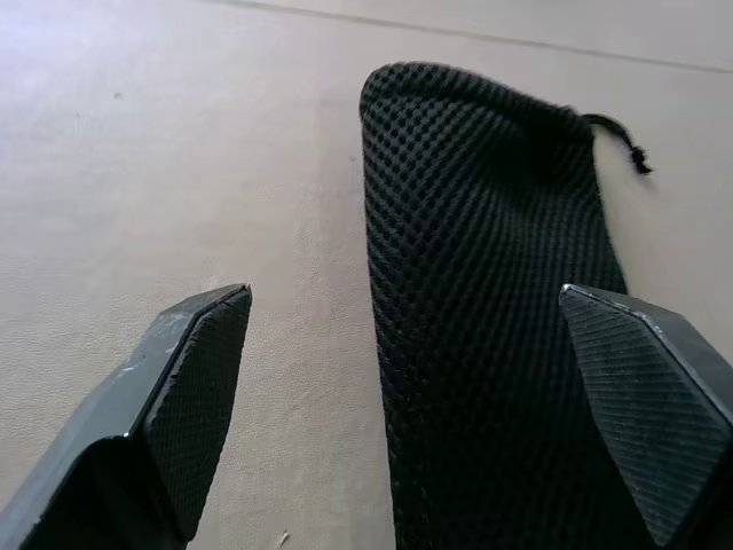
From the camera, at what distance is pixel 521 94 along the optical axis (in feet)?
0.574

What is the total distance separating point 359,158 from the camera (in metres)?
0.170

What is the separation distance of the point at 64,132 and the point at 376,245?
4.47 inches

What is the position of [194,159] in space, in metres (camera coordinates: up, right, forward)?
(0.041, -0.060, 0.157)

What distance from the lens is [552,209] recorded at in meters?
0.165

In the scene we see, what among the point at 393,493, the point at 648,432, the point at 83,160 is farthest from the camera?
the point at 83,160

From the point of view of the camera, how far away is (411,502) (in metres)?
0.109

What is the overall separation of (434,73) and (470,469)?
133 millimetres

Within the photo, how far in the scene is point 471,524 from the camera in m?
0.107

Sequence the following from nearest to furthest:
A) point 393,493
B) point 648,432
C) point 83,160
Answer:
1. point 648,432
2. point 393,493
3. point 83,160

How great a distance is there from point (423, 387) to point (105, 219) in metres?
0.110

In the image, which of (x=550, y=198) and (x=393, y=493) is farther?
(x=550, y=198)

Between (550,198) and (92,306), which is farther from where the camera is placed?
(550,198)

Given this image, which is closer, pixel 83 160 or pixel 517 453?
pixel 517 453

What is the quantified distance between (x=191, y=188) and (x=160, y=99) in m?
0.042

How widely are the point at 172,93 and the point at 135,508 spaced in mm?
152

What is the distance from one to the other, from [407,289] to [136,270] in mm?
81

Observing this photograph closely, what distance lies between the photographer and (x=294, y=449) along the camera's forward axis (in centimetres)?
12.1

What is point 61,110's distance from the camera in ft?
0.510

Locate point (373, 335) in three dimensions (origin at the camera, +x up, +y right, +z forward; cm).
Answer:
(-1.8, 0.3, 14.0)

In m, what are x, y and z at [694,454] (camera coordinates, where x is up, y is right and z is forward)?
(-0.024, 0.045, 0.061)

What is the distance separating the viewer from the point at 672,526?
6.5 cm

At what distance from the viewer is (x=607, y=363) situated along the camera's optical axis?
84mm
